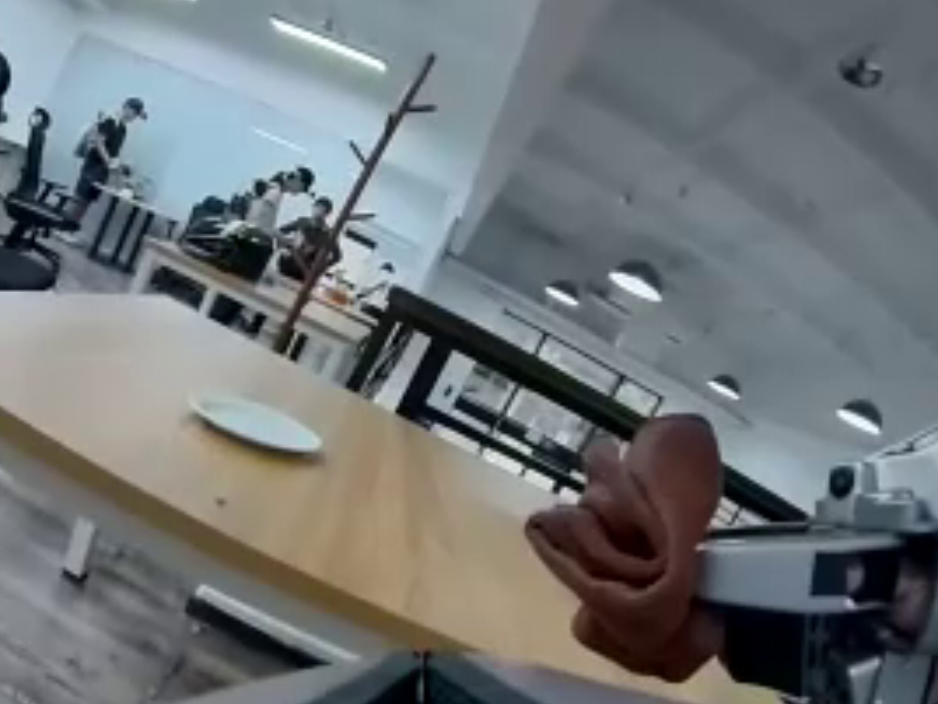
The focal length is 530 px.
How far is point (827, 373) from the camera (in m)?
5.948
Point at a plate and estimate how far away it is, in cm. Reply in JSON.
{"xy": [218, 418], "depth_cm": 59.2}
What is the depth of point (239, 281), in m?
2.193
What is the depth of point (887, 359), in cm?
511.7
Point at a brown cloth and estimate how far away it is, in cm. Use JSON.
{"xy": [624, 548], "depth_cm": 19.8}
